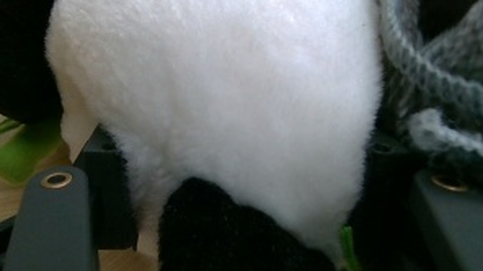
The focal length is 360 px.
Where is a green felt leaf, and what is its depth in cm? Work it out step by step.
Location: (15, 159)
Edges: (16, 133), (38, 160)
Span in pixels = sqrt((38 - 16)^2 + (160 - 133)^2) = 35 px
True span: about 1.7 cm
Depth = focal length * true span / span in pixels = 360 * 1.7 / 35 = 17.5 cm
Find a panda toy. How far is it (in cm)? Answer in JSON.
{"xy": [186, 23], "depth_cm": 7.5}
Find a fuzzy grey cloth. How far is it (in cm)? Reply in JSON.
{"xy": [482, 51], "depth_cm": 7.9}
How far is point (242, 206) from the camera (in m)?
0.07
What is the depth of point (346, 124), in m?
0.07
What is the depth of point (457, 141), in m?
0.08
